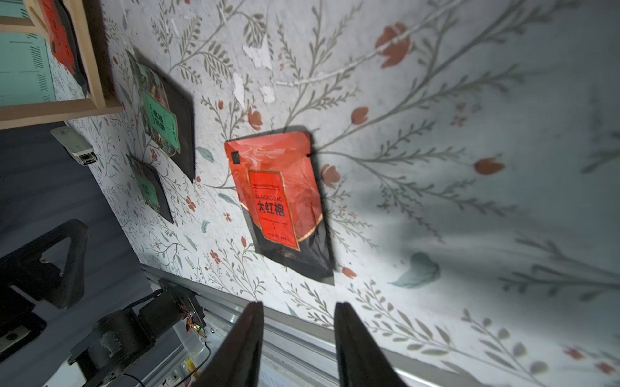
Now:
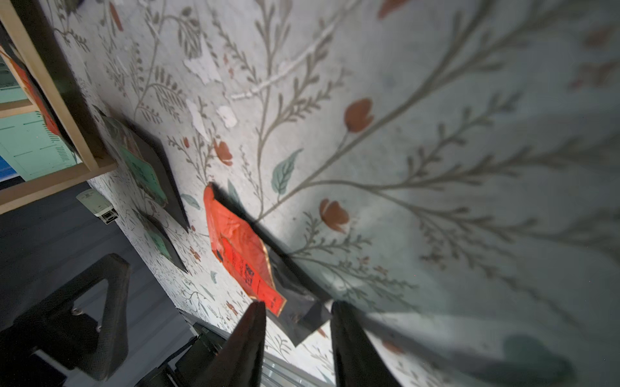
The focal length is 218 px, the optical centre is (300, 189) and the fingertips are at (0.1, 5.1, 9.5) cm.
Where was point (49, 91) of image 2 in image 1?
[79, 24]
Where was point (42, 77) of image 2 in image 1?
[77, 10]
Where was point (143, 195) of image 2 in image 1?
[146, 143]
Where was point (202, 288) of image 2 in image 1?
[186, 238]
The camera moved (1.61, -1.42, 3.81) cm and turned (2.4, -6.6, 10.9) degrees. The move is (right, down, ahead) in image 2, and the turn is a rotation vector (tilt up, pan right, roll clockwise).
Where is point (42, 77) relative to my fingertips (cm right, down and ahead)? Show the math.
Same point in image 1: (77, 10)
Lens distortion: small
Corrected for the turn = (77, 10) rotated by (-2.4, 6.6, -10.9) degrees = (104, 79)
Shift in x = 104 - 42 = 62 px
Pixels from centre = 104 - 300 = -196 px
Depth = (focal length * move right - pixels from centre * move ahead) / shift = (218 * 1.61 - (-196) * 3.81) / 62 = (350.98 - (-746.76)) / 62 = 1097.74 / 62 = 17.7 cm
Right of the camera: about -21.1 cm
Down from the camera: about -8.5 cm
Offset = (right, down, depth) - fingertips = (-21.1, -8.5, 17.7) - (0.1, 5.1, 9.5) = (-21.2, -13.6, 8.2) cm
Between the fingers? no
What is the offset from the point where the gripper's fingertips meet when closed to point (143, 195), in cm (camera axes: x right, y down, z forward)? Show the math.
Same point in image 1: (146, 143)
Lens distortion: small
Corrected for the turn = (146, 143) rotated by (-2.4, 6.6, -10.9) degrees = (177, 181)
Shift in x = 177 - 143 = 34 px
Pixels from centre = 177 - 300 = -123 px
Depth = (focal length * move right - pixels from centre * move ahead) / shift = (218 * 1.61 - (-123) * 3.81) / 34 = (350.98 - (-468.63)) / 34 = 819.61 / 34 = 24.1 cm
Right of the camera = (x - centre x) * depth / focal length = (143 - 300) * 24.1 / 218 = -17.4 cm
Down from the camera = (y - centre y) * depth / focal length = (195 - 189) * 24.1 / 218 = 0.7 cm
Offset = (right, down, depth) - fingertips = (-17.4, 0.7, 24.1) - (0.1, 5.1, 9.5) = (-17.5, -4.4, 14.6) cm
Between the fingers? no
